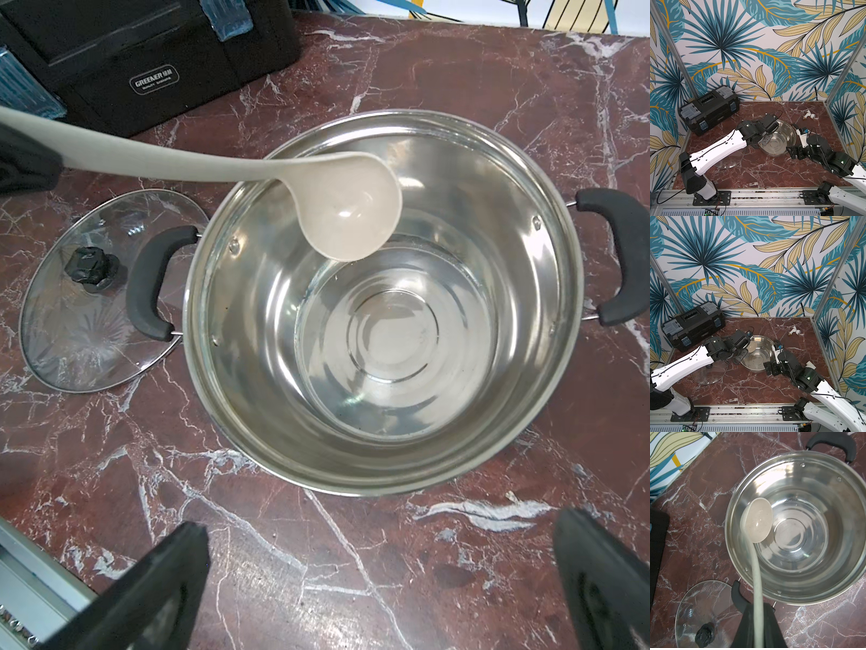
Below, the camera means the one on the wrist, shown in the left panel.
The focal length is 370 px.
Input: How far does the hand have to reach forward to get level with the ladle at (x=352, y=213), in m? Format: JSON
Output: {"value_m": 0.239}
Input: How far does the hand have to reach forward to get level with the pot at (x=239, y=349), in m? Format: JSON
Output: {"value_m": 0.177}
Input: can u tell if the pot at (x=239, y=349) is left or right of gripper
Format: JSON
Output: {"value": "left"}
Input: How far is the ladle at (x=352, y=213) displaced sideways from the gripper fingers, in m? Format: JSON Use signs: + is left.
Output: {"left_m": 0.024}
